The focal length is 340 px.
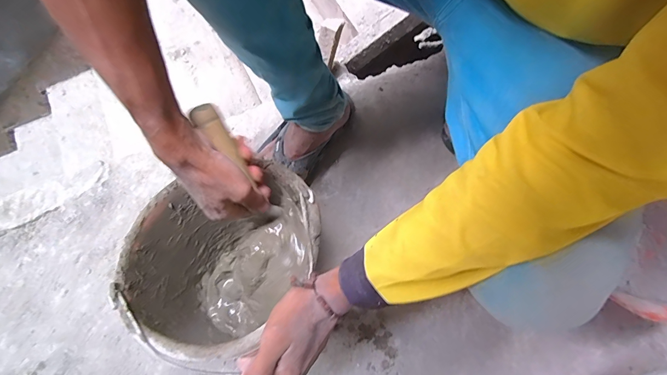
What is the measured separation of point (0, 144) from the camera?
1.528 m

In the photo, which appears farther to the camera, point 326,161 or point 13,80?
point 13,80

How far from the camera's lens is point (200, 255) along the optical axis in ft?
1.621

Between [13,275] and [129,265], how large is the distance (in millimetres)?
302

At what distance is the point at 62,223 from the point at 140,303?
0.973ft

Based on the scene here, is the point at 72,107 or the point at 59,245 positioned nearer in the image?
the point at 59,245

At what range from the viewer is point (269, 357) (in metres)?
0.282

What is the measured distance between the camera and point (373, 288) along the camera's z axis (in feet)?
0.933

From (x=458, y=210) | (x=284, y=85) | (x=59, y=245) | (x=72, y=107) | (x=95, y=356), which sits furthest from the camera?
(x=72, y=107)

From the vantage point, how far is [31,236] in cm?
53.5

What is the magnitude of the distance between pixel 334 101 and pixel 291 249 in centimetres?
23.7

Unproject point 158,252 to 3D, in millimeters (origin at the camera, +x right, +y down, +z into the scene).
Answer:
(-225, 84, 427)

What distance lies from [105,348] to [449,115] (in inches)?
22.43

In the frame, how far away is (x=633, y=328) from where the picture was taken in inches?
19.92

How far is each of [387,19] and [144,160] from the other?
637 mm

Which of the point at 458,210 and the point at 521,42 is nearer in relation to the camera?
the point at 458,210

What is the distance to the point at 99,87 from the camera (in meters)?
1.389

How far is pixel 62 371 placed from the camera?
477 mm

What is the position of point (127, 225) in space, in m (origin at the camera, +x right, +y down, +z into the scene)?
(-0.344, 0.063, 0.555)

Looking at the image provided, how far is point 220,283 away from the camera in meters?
0.477

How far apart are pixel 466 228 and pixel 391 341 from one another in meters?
0.318

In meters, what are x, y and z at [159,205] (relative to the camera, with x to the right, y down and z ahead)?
(-0.221, 0.023, 0.424)

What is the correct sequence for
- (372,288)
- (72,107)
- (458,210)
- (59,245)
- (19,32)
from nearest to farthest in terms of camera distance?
(458,210)
(372,288)
(59,245)
(19,32)
(72,107)
